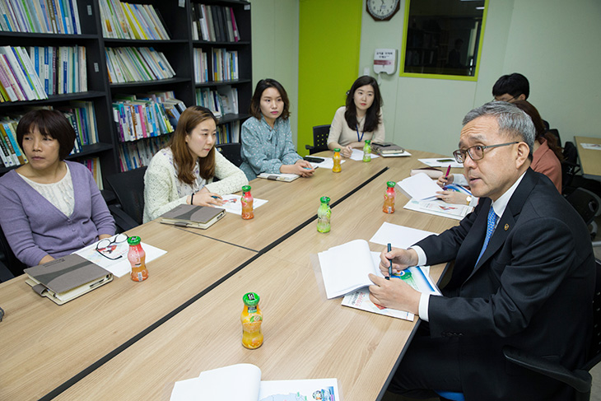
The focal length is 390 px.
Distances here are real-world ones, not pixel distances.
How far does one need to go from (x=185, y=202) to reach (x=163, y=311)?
3.50ft

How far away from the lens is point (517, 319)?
1.20m

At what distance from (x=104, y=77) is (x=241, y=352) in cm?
275

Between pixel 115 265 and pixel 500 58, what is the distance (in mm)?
4643

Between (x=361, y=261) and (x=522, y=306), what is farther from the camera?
(x=361, y=261)

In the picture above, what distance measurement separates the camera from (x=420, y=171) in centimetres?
305

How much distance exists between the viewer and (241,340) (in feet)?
4.04

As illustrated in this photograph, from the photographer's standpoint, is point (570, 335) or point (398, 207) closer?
point (570, 335)

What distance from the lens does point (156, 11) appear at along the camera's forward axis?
365 cm

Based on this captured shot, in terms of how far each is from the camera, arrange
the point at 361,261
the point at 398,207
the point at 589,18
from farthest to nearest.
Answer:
the point at 589,18 > the point at 398,207 > the point at 361,261

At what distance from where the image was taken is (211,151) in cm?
267

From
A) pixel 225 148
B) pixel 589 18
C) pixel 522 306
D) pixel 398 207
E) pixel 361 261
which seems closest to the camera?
pixel 522 306

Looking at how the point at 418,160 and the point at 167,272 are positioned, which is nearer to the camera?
the point at 167,272

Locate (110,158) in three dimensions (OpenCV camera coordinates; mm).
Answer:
(-1615, -357, 3291)

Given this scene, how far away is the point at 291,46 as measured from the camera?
569 centimetres

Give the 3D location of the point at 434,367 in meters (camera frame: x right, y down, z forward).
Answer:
(0.50, 0.62, 1.44)

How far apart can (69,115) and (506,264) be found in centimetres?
317

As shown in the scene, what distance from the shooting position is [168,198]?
238cm

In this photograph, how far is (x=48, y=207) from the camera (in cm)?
196

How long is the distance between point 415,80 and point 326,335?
4537 millimetres

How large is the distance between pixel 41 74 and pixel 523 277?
3281mm

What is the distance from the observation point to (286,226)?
2.09 m

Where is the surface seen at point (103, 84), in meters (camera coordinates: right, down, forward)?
(-1.58, -0.93, 3.10)
